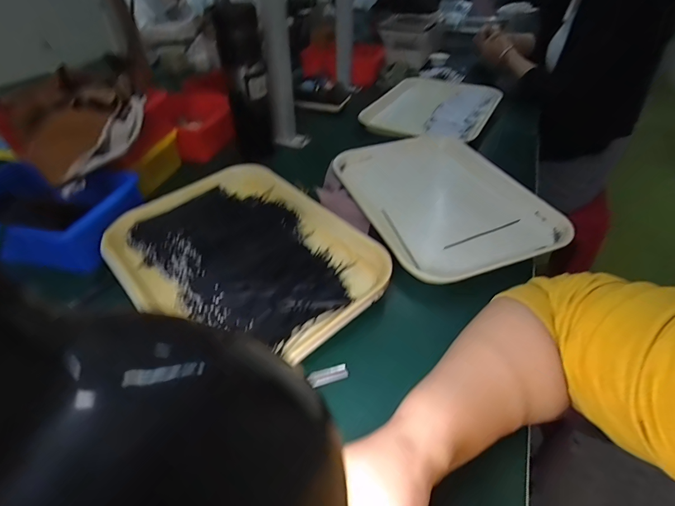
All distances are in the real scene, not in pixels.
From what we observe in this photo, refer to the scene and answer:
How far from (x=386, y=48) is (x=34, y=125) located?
871mm

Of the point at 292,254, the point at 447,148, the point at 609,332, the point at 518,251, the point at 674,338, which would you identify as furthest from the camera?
the point at 447,148

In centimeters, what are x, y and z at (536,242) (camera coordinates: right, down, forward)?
(24.7, -1.4, 44.9)

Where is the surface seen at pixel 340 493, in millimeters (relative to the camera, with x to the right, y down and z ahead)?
(1, 57, 85)

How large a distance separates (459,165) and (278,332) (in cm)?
41.5

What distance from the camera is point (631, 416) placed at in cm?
20.1

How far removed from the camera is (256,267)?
39.3cm

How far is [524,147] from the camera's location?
71.9 centimetres

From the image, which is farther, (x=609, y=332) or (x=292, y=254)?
(x=292, y=254)

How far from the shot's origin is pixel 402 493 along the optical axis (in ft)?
0.56

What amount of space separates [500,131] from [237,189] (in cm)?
54.4

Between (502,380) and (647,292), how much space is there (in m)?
0.11

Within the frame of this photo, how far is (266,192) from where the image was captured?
490mm

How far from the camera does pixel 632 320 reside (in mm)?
217

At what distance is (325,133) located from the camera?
0.77 meters

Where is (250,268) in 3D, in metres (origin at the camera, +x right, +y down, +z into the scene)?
(-0.094, 0.017, 0.392)

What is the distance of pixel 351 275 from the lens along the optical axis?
0.39 m

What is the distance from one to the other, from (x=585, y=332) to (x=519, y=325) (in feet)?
0.13

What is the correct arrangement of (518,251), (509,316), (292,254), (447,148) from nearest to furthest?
1. (509,316)
2. (292,254)
3. (518,251)
4. (447,148)

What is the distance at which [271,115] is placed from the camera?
617 millimetres

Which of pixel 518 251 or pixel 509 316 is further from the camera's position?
pixel 518 251

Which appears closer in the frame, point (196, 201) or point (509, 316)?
point (509, 316)

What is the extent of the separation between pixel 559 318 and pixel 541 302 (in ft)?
0.06
